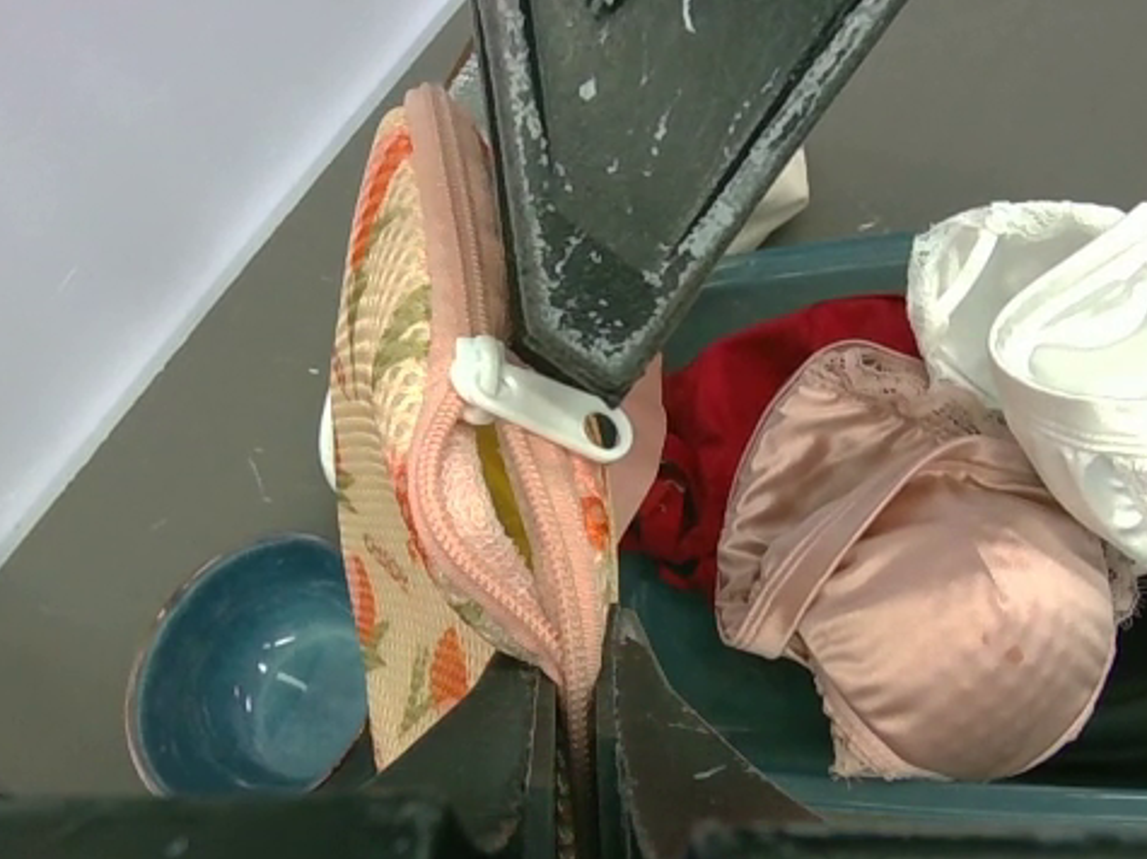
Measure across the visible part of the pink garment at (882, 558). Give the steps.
Real size ≈ 16.1 cm
Edge pixels: (763, 419), (1051, 754)
Size in the image = √((1051 − 763)² + (754 − 419)²) = 442 px
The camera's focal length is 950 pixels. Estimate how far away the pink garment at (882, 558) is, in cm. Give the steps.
Distance from the camera = focal length × real size / size in the image = 950 × 16.1 / 442 = 34.6 cm
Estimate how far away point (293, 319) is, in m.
0.636
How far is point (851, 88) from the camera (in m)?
0.579
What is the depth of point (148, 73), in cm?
59.8
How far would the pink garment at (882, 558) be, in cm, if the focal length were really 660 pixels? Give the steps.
Distance from the camera = focal length × real size / size in the image = 660 × 16.1 / 442 = 24.0 cm
